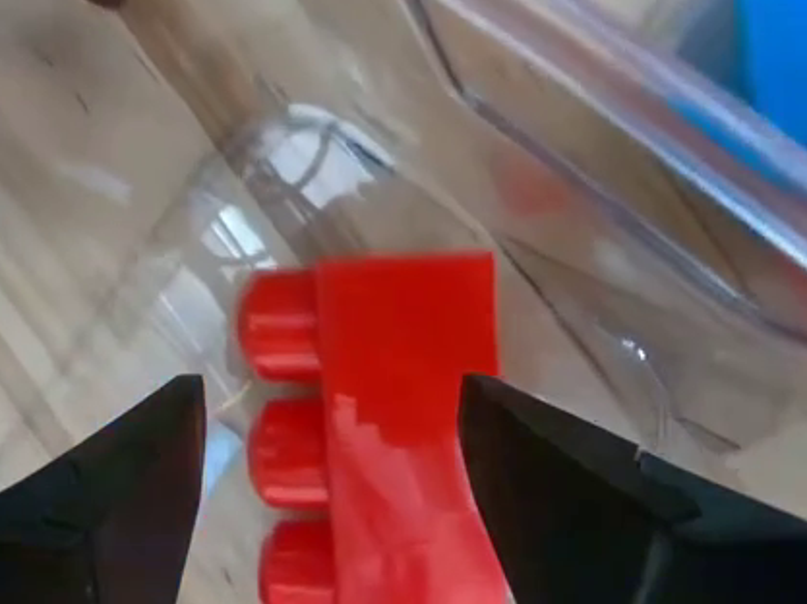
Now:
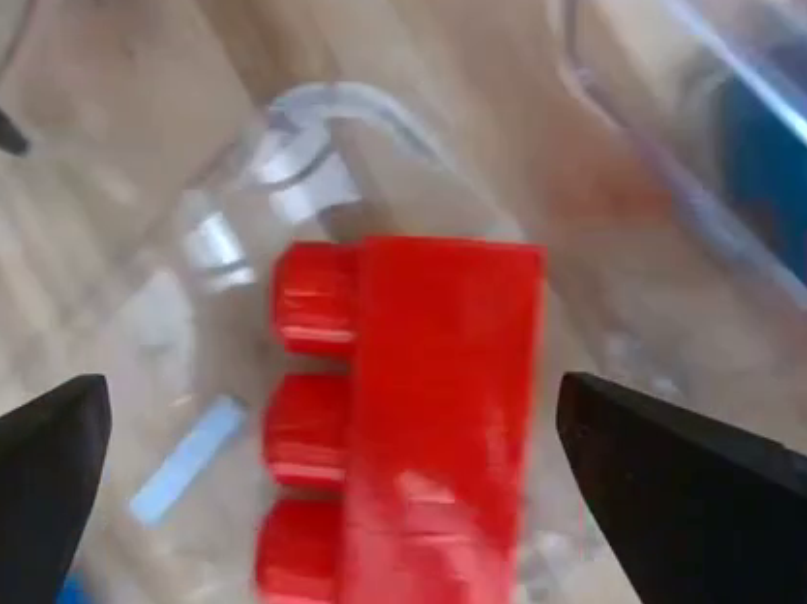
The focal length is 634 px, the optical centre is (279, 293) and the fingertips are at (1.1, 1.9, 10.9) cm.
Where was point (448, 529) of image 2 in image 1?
[426, 537]
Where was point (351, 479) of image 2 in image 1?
[334, 497]
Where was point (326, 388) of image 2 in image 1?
[305, 411]
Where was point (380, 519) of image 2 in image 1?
[365, 533]
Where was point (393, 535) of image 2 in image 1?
[379, 547]
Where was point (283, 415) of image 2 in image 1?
[268, 442]
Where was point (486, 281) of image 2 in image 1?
[439, 292]
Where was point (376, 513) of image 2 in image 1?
[360, 528]
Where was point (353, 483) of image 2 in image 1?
[336, 501]
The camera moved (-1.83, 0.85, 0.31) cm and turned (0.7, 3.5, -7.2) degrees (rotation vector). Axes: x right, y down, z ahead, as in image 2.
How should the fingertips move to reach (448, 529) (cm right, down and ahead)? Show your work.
Match in image 1: (426, 537)
Lens distortion: small
Without the rotation = (426, 537) rotated by (-0.7, -3.5, 7.2) degrees = (355, 557)
Shift in x = 355 − 448 = -93 px
Pixels from centre = 355 − 279 = 76 px
Depth = (focal length × move right − pixels from centre × move ahead) ÷ shift = (634 × (-1.83) − 76 × 0.31) ÷ (-93) = (-1160.22 − 23.56) ÷ (-93) = -1183.78 ÷ (-93) = 12.7 cm
Right of the camera = (x − centre x) × depth ÷ focal length = (448 − 279) × 12.7 ÷ 634 = 3.4 cm
Down from the camera = (y − centre y) × depth ÷ focal length = (529 − 293) × 12.7 ÷ 634 = 4.7 cm
Offset = (right, down, depth) − fingertips = (3.4, 4.7, 12.7) − (1.1, 1.9, 10.9) = (2.3, 2.8, 1.8) cm
Between the fingers? no
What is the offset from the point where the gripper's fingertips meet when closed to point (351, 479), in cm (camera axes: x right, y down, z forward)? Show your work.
Match in image 1: (334, 497)
Lens distortion: small
Without the rotation = (334, 497) rotated by (-0.7, -3.5, 7.2) degrees = (269, 508)
Shift in x = 269 − 351 = -82 px
Pixels from centre = 269 − 279 = -10 px
Depth = (focal length × move right − pixels from centre × move ahead) ÷ shift = (634 × (-1.83) − (-10) × 0.31) ÷ (-82) = (-1160.22 − (-3.1)) ÷ (-82) = -1157.12 ÷ (-82) = 14.1 cm
Right of the camera = (x − centre x) × depth ÷ focal length = (351 − 279) × 14.1 ÷ 634 = 1.6 cm
Down from the camera = (y − centre y) × depth ÷ focal length = (479 − 293) × 14.1 ÷ 634 = 4.1 cm
Offset = (right, down, depth) − fingertips = (1.6, 4.1, 14.1) − (1.1, 1.9, 10.9) = (0.5, 2.2, 3.2) cm
Between the fingers? no
